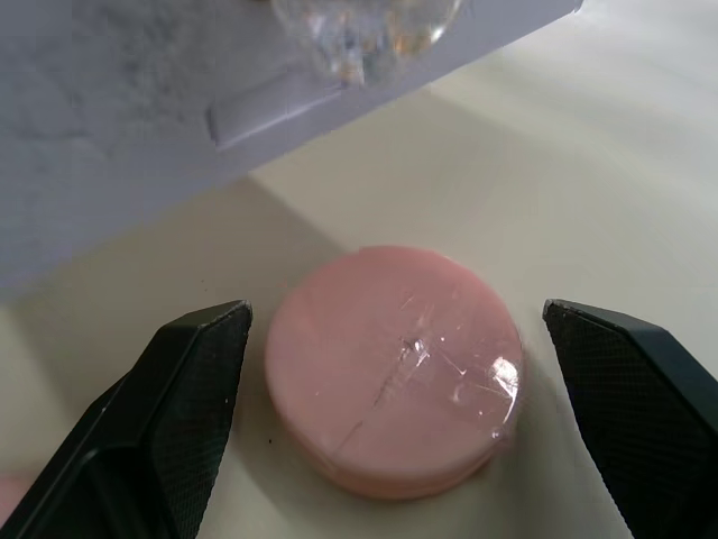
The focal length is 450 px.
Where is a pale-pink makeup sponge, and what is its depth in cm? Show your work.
Location: (395, 359)
Edges: (326, 265), (469, 474)
Size in the image = √((469 − 326)² + (474 − 265)²) = 253 px
Physical size ≈ 5.1 cm
Depth = focal length × physical size ÷ size in the image = 450 × 5.1 ÷ 253 = 9.1 cm
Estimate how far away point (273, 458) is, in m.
0.089
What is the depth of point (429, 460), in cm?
7.7
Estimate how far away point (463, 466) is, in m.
0.080
